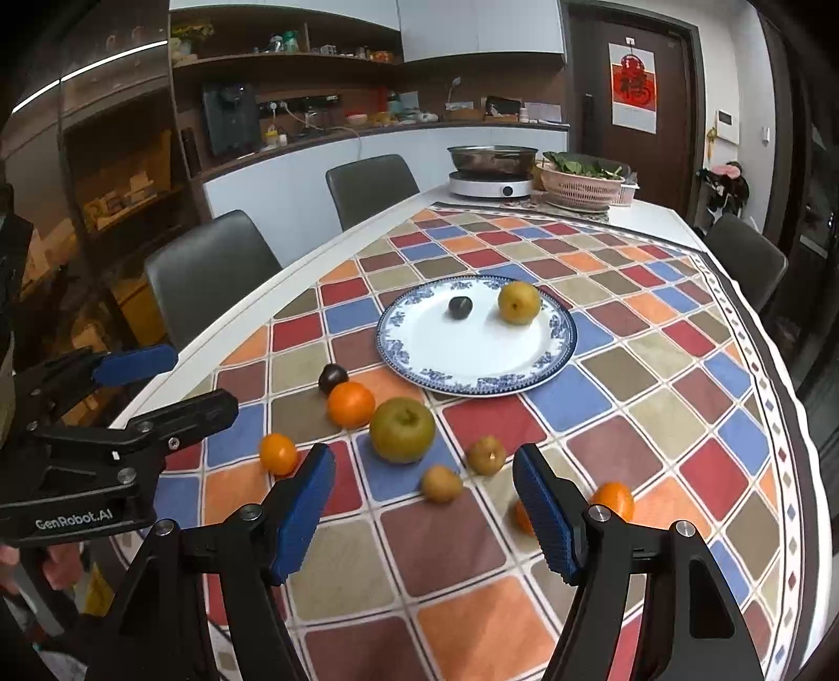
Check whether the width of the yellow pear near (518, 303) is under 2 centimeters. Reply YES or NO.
NO
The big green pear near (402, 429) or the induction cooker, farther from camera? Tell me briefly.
The induction cooker.
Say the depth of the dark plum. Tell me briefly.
Maybe 36.2 centimeters.
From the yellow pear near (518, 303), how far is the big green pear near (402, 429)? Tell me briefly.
Straight line: 19.6 centimeters.
